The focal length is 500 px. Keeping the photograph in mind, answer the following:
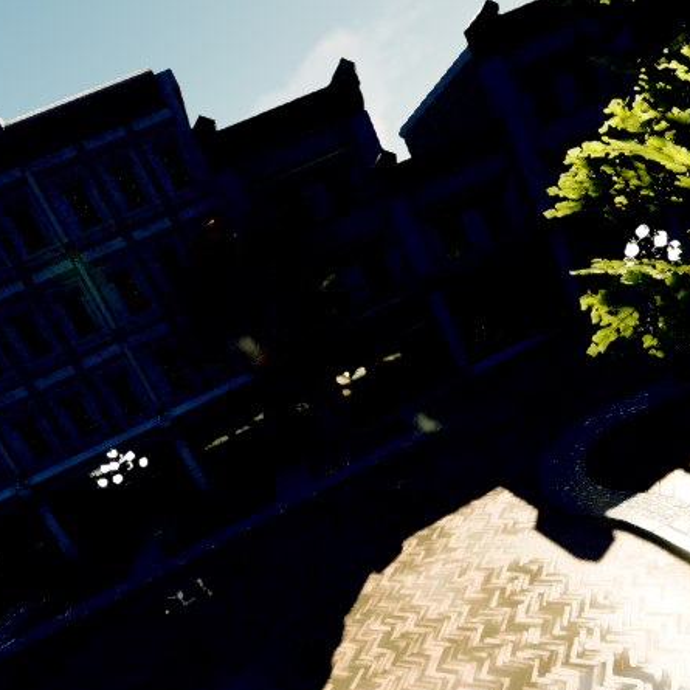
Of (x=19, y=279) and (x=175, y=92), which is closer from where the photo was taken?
(x=19, y=279)

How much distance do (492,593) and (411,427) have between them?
28.7ft

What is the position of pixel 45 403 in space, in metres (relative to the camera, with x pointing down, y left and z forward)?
(2.01, 9.87, 16.37)

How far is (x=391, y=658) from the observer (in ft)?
23.8

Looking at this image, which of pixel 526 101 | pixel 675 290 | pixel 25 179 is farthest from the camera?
pixel 526 101

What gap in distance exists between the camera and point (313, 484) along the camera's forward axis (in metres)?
15.2

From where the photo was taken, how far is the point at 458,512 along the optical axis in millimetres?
10390

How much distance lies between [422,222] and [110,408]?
41.7 feet

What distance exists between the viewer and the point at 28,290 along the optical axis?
53.0ft

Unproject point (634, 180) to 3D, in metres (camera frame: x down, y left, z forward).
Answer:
(-1.89, -3.39, 5.96)

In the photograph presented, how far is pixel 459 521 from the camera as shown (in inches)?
395

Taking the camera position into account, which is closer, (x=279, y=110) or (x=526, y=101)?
(x=279, y=110)

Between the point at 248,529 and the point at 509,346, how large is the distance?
12.4 meters

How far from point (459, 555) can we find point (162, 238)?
44.8 ft

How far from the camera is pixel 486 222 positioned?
1893 centimetres

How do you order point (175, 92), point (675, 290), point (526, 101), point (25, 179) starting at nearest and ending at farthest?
point (675, 290) → point (25, 179) → point (175, 92) → point (526, 101)

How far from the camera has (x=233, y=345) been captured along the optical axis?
17.5m

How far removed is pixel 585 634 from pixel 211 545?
10.8 meters

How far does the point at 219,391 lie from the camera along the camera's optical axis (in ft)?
56.6

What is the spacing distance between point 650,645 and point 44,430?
1757 cm

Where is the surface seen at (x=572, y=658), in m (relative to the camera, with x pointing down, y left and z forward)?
(4.03, -2.93, 5.98)

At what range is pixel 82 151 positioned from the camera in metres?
16.3

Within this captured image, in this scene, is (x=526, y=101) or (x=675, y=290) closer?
(x=675, y=290)
